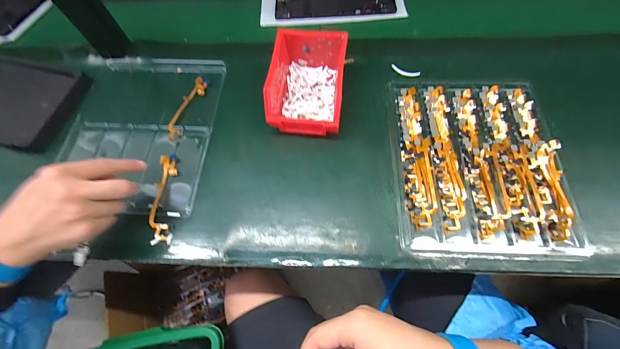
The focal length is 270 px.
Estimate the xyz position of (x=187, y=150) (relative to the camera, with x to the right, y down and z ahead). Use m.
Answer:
(-0.187, -0.037, 0.419)

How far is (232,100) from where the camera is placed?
0.452 meters

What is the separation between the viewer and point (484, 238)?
340 mm

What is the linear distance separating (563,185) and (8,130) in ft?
2.706

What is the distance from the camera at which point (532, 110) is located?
1.363 feet

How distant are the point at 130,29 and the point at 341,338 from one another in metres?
0.635

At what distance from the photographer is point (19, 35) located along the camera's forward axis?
1.939 ft

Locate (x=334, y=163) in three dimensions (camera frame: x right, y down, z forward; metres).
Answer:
(0.035, -0.015, 0.394)

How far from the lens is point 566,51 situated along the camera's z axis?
495 millimetres

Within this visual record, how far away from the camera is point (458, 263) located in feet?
1.109

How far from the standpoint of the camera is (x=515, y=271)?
334mm

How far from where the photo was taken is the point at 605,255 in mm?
330

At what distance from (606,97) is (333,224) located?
0.513 m

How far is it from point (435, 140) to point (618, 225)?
0.816 ft

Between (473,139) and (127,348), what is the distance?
0.622 m

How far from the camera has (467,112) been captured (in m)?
0.418

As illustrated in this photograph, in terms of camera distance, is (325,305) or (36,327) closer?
(36,327)

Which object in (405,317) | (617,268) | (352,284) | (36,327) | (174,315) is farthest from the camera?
(352,284)

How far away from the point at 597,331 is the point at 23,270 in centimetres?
52.3

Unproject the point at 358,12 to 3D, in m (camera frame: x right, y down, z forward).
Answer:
(0.097, -0.325, 0.548)

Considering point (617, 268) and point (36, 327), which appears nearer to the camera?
point (617, 268)

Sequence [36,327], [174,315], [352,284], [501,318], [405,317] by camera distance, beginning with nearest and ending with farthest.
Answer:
[501,318]
[405,317]
[36,327]
[174,315]
[352,284]

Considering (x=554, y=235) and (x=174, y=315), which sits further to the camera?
(x=174, y=315)
